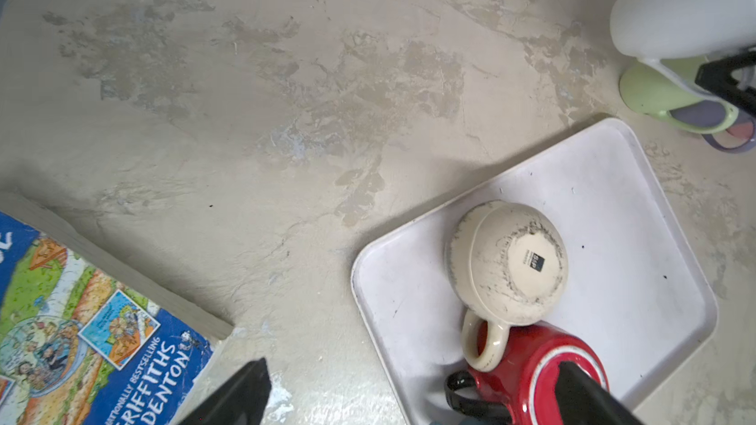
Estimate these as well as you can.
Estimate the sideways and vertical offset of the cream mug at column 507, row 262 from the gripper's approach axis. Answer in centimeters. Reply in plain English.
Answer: The sideways and vertical offset from the gripper's axis to the cream mug at column 507, row 262 is 7.4 cm to the right and 7.1 cm down.
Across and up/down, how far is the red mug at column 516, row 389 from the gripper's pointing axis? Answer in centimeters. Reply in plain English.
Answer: The in-plane displacement from the gripper axis to the red mug at column 516, row 389 amounts to 7.9 cm to the right and 14.7 cm down.
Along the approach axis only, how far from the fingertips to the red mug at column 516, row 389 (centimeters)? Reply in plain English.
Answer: Depth-wise, along the approach, the red mug at column 516, row 389 lies in front of the fingers by 7.3 cm.
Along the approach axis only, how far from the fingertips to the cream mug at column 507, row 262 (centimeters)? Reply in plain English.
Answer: Depth-wise, along the approach, the cream mug at column 507, row 262 lies in front of the fingers by 11.6 cm.
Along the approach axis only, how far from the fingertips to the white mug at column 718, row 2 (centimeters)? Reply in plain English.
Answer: Depth-wise, along the approach, the white mug at column 718, row 2 lies in front of the fingers by 18.3 cm.
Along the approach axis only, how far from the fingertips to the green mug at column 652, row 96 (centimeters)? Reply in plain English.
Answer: Depth-wise, along the approach, the green mug at column 652, row 96 lies in front of the fingers by 30.4 cm.
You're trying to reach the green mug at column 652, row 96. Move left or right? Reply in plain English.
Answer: Relative to the gripper, the green mug at column 652, row 96 is on the right.
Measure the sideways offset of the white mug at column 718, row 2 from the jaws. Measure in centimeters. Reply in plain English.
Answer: The horizontal offset in the image from the tool tip to the white mug at column 718, row 2 is 22.3 cm to the right.
